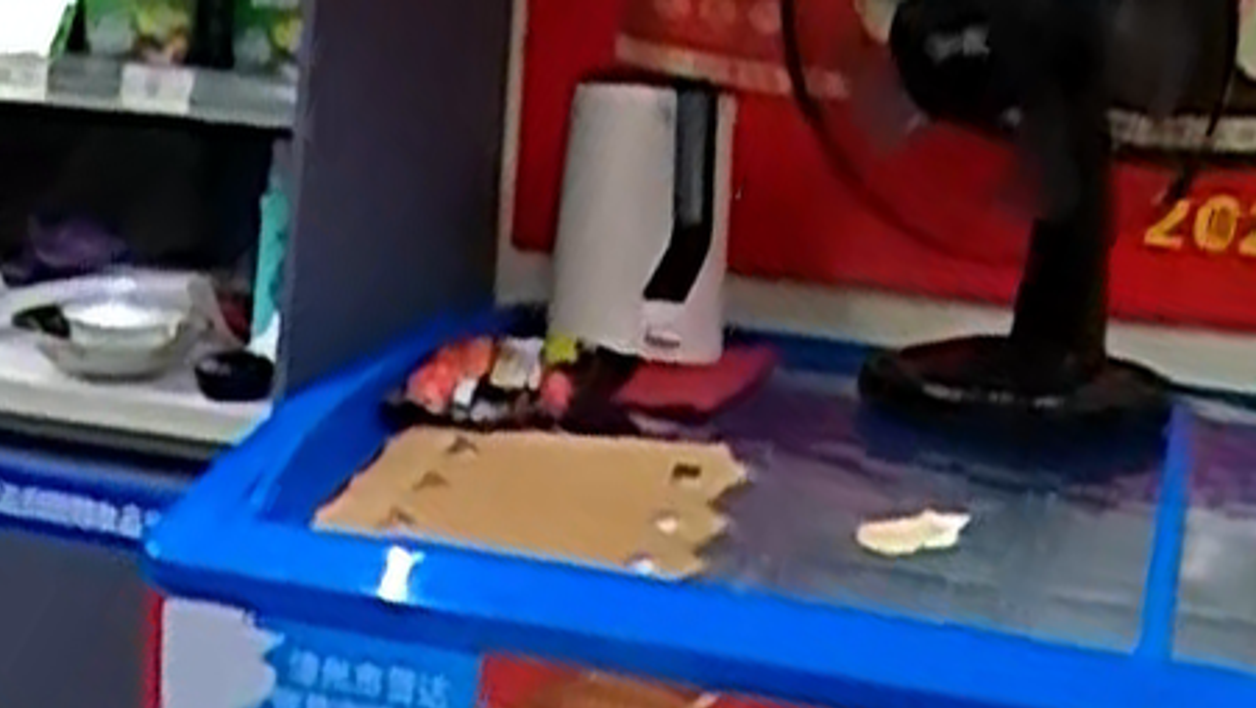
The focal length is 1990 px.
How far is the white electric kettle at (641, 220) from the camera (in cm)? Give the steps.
Endpoints: (653, 78), (637, 358)
Real size ≈ 22.0 cm
Apparent size = √((653 − 637)² + (358 − 78)²) = 280 px
Distance from the camera = focal length × real size / apparent size = 1990 × 22.0 / 280 = 156.4 cm
